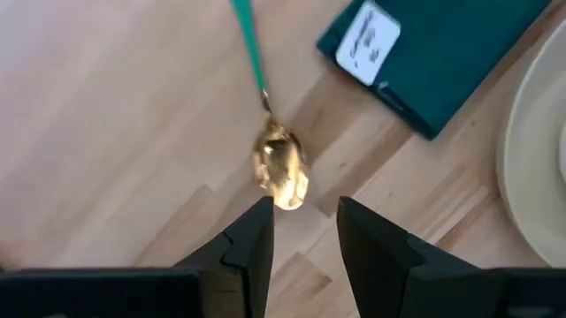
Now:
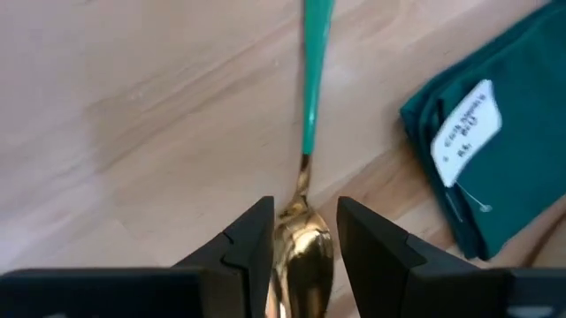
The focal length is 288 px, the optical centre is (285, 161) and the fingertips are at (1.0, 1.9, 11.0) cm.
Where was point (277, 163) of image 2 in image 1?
[249, 105]
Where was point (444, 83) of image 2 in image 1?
[339, 17]
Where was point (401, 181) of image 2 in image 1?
[345, 95]
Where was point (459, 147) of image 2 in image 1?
[368, 55]
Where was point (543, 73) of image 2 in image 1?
out of view
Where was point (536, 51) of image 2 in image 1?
out of view
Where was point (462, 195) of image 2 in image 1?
[387, 88]
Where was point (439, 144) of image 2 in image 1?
[343, 56]
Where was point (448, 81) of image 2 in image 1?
[341, 14]
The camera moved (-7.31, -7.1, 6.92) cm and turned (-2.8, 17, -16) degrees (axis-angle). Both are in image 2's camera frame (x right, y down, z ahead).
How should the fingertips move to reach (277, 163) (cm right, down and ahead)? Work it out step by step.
Same point in image 1: (249, 105)
Lens distortion: small
Corrected for the turn = (249, 105) rotated by (2.8, -17, 16) degrees = (178, 64)
Parallax in x = 178 - 277 = -99 px
Pixels from centre = 178 - 285 = -107 px
Depth = (focal length * move right - pixels from centre * move ahead) / parallax = (288 * (-7.31) - (-107) * 6.92) / (-99) = (-2105.28 - (-740.44)) / (-99) = -1364.84 / (-99) = 13.8 cm
Right of the camera = (x - centre x) * depth / focal length = (277 - 285) * 13.8 / 288 = -0.4 cm
Down from the camera = (y - centre y) * depth / focal length = (163 - 161) * 13.8 / 288 = 0.1 cm
From the fingertips = (right, down, depth) - fingertips = (-0.4, 0.1, 13.8) - (1.0, 1.9, 11.0) = (-1.4, -1.8, 2.8) cm
Between the fingers? no
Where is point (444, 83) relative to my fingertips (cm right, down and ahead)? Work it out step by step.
Same point in image 1: (339, 17)
Lens distortion: small
Corrected for the turn = (339, 17) rotated by (2.8, -17, 16) degrees = (294, 13)
Parallax in x = 294 - 444 = -150 px
Pixels from centre = 294 - 285 = 9 px
Depth = (focal length * move right - pixels from centre * move ahead) / parallax = (288 * (-7.31) - 9 * 6.92) / (-150) = (-2105.28 - 62.28) / (-150) = -2167.56 / (-150) = 14.5 cm
Right of the camera = (x - centre x) * depth / focal length = (444 - 285) * 14.5 / 288 = 8.0 cm
Down from the camera = (y - centre y) * depth / focal length = (83 - 161) * 14.5 / 288 = -3.9 cm
From the fingertips = (right, down, depth) - fingertips = (8.0, -3.9, 14.5) - (1.0, 1.9, 11.0) = (7.0, -5.8, 3.5) cm
Between the fingers? no
